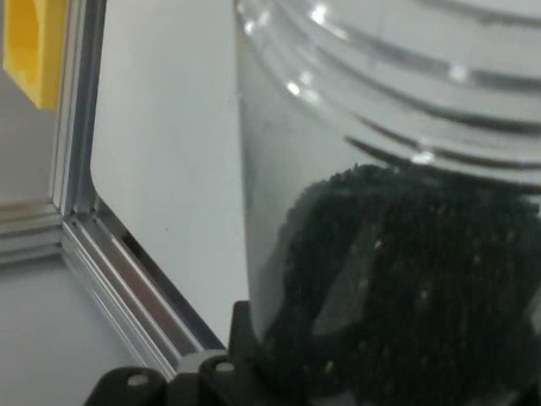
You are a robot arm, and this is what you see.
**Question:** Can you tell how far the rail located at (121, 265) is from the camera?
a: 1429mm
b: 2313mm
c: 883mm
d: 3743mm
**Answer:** c

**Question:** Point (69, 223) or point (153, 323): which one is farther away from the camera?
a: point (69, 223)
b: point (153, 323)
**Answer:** a

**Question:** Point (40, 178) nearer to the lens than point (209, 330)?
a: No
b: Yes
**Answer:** a

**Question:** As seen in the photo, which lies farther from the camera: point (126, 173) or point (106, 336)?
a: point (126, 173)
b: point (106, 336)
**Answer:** b

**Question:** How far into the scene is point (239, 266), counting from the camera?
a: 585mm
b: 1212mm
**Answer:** a

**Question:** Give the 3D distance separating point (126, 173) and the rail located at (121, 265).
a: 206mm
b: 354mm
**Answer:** a

